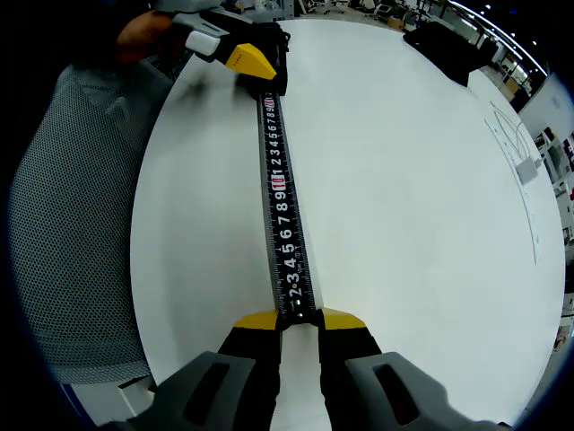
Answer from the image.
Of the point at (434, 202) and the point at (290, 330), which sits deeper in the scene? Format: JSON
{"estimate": "point at (434, 202)"}
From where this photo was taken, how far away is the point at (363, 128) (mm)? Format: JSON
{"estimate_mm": 168}
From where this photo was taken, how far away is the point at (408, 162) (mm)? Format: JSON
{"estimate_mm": 157}
